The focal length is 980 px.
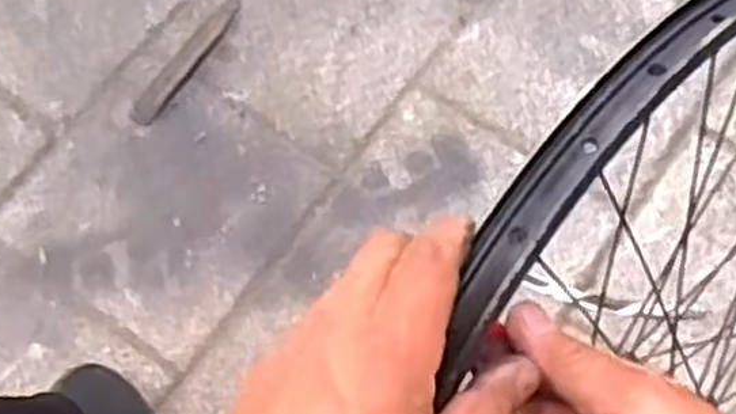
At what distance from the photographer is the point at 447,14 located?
1.033 meters

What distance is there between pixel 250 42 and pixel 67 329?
345 mm

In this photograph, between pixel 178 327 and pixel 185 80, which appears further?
pixel 185 80

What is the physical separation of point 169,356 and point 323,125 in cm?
27.6

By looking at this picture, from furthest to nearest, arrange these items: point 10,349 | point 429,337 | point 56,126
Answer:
point 56,126, point 10,349, point 429,337

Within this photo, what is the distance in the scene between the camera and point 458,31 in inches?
40.36

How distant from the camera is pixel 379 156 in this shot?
0.962 m

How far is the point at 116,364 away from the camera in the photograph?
850 millimetres

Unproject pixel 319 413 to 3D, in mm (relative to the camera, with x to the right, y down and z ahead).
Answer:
(-16, 70, 331)

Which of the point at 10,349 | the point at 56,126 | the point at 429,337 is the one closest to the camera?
the point at 429,337

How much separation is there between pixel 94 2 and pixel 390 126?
13.09 inches

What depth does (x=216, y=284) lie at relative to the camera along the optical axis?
893 millimetres

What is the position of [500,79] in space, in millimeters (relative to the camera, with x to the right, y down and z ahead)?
(133, -128, 1004)

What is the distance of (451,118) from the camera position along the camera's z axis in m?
0.984

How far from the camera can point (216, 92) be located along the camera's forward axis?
0.976 metres

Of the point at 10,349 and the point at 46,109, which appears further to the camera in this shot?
the point at 46,109

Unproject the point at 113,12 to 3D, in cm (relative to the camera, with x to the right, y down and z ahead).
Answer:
(-26.1, -19.9, 100.4)

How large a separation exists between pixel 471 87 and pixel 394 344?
690 millimetres

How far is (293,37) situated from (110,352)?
37.3 centimetres

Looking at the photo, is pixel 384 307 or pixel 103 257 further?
pixel 103 257

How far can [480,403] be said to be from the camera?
1.223ft

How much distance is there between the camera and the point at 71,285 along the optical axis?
2.872 feet

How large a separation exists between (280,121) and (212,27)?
0.127m
